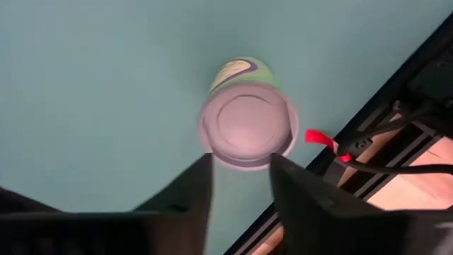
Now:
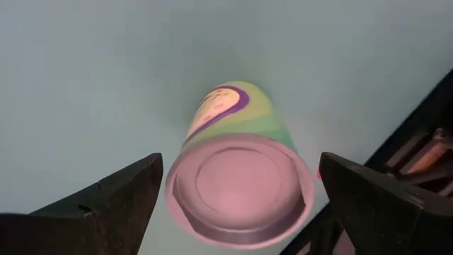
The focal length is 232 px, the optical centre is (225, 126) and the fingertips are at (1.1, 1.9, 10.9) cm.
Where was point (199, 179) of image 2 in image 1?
[220, 120]
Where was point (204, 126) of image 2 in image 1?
[225, 80]
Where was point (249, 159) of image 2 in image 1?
[255, 104]
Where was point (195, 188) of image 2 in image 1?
[216, 127]
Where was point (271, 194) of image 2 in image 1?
[269, 132]
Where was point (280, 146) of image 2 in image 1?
[277, 91]
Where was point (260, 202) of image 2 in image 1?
[262, 138]
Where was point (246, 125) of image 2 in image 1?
[255, 78]
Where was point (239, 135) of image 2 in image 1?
[250, 83]
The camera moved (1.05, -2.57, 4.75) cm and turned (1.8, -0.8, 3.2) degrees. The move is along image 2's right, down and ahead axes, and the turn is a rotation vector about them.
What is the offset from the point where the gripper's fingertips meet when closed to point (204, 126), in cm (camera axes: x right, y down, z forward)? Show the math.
Match in image 1: (225, 80)
Lens distortion: small
Corrected for the turn = (225, 80) rotated by (-1.8, 0.8, -3.2) degrees = (226, 88)
Disparity in y = 88 - 126 = -38 px
Pixels from centre = 88 - 126 = -38 px
Depth = (focal length * move down - pixels from centre * move ahead) / disparity = (232 * (-2.57) - (-38) * 4.75) / (-38) = (-596.24 - (-180.5)) / (-38) = -415.74 / (-38) = 10.9 cm
Right of the camera = (x - centre x) * depth / focal length = (204 - 225) * 10.9 / 232 = -1.0 cm
Down from the camera = (y - centre y) * depth / focal length = (126 - 126) * 10.9 / 232 = 0.0 cm
From the fingertips = (right, down, depth) - fingertips = (-1.0, 0.0, 10.9) - (1.1, 1.9, 10.9) = (-2.1, -1.9, 0.0) cm
Would the fingertips close on that exact spot? maybe
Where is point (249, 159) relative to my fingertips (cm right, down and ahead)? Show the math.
Match in image 1: (255, 104)
Lens distortion: small
Corrected for the turn = (255, 104) rotated by (-1.8, 0.8, -3.2) degrees = (257, 110)
Disparity in y = 110 - 159 = -49 px
Pixels from centre = 110 - 126 = -16 px
Depth = (focal length * move down - pixels from centre * move ahead) / disparity = (232 * (-2.57) - (-16) * 4.75) / (-49) = (-596.24 - (-76)) / (-49) = -520.24 / (-49) = 10.6 cm
Right of the camera = (x - centre x) * depth / focal length = (249 - 225) * 10.6 / 232 = 1.1 cm
Down from the camera = (y - centre y) * depth / focal length = (159 - 126) * 10.6 / 232 = 1.5 cm
From the fingertips = (right, down, depth) - fingertips = (1.1, 1.5, 10.6) - (1.1, 1.9, 10.9) = (0.0, -0.4, -0.3) cm
Would the fingertips close on that exact spot? yes
